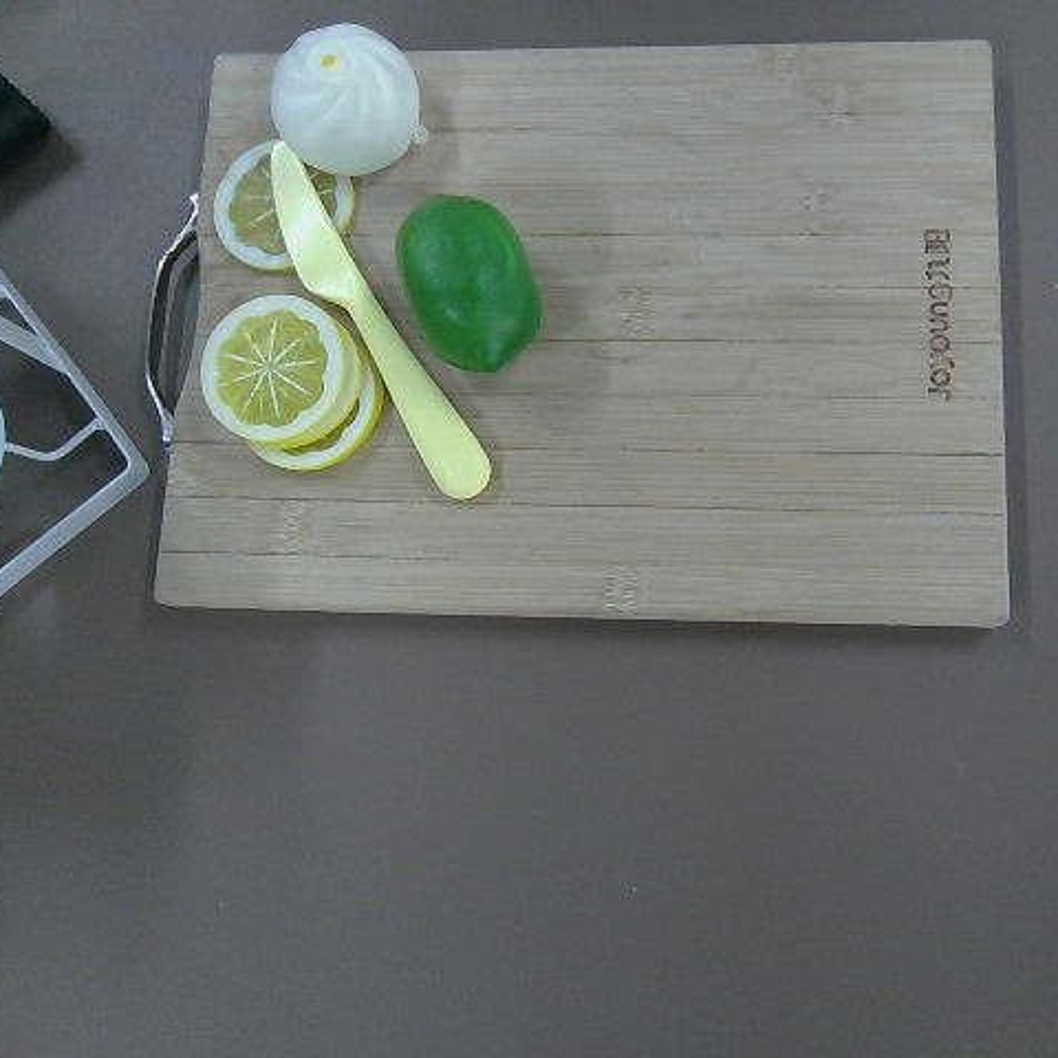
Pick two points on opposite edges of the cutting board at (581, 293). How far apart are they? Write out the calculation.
Physical span ≈ 23.7 cm
Opposite edges: (581, 49), (581, 616)
Apparent span = 616 − 49 = 567 px
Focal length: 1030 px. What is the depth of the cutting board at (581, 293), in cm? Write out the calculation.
Depth = focal length × physical span / apparent span = 1030 × 23.7 / 567 = 43.1 cm
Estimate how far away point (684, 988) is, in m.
0.380
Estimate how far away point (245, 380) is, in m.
0.400
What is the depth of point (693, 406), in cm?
40.2
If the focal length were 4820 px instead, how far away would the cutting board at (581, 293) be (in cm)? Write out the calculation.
Depth = focal length × physical span / apparent span = 4820 × 23.7 / 567 = 201.5 cm
